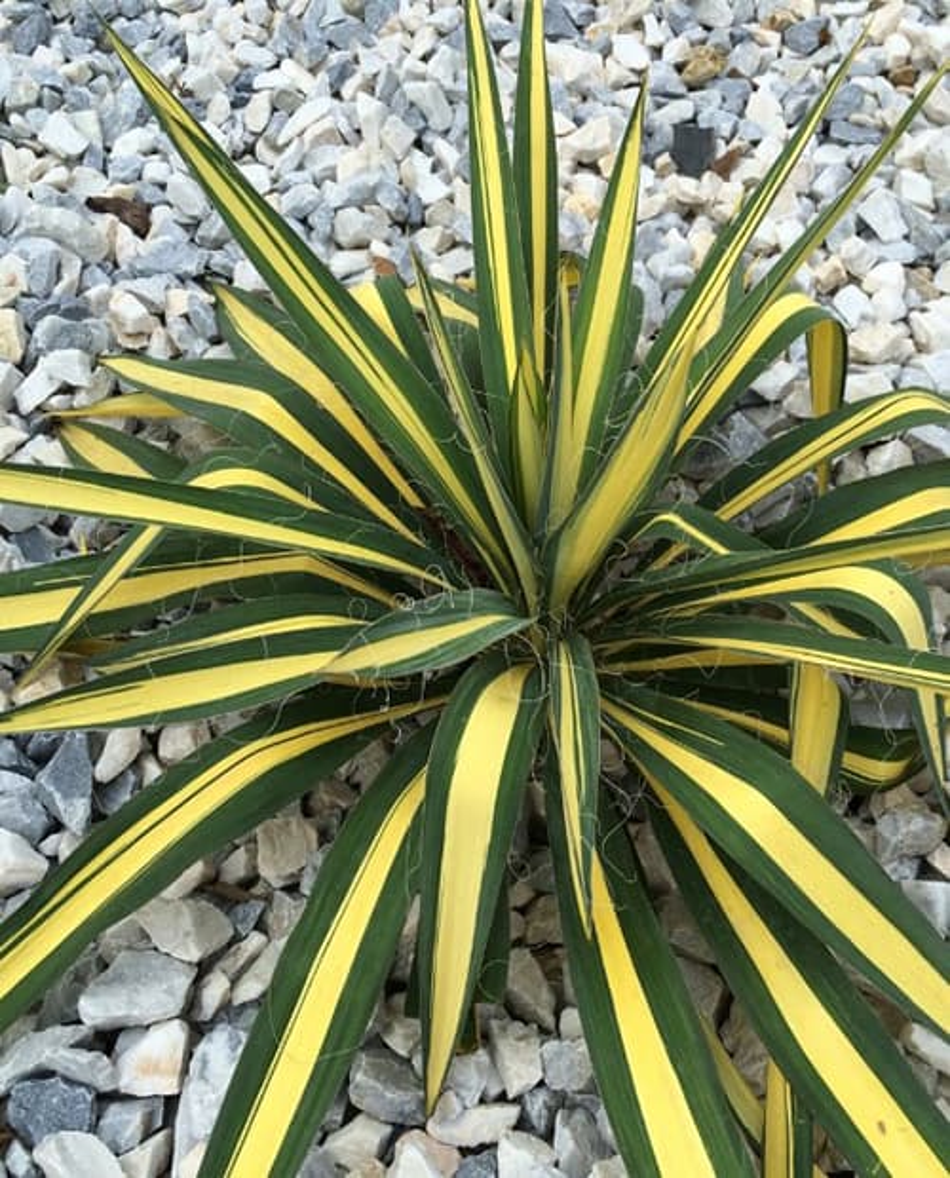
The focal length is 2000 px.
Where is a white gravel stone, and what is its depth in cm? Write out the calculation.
Pixel: (204, 1089)
Edges: (175, 1173), (228, 1026)
Apparent size = sqrt((228 - 175)**2 + (1173 - 1026)**2) = 156 px
Physical size ~ 6.2 cm
Distance = focal length * physical size / apparent size = 2000 * 6.2 / 156 = 79.5 cm
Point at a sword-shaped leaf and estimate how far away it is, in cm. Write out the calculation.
Pixel: (323, 312)
Edges: (107, 31), (479, 510)
Apparent size = sqrt((479 - 107)**2 + (510 - 31)**2) = 606 px
Physical size ~ 25.9 cm
Distance = focal length * physical size / apparent size = 2000 * 25.9 / 606 = 85.5 cm
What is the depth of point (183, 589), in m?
0.886
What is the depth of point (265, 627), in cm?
79.9
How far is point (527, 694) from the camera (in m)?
0.774
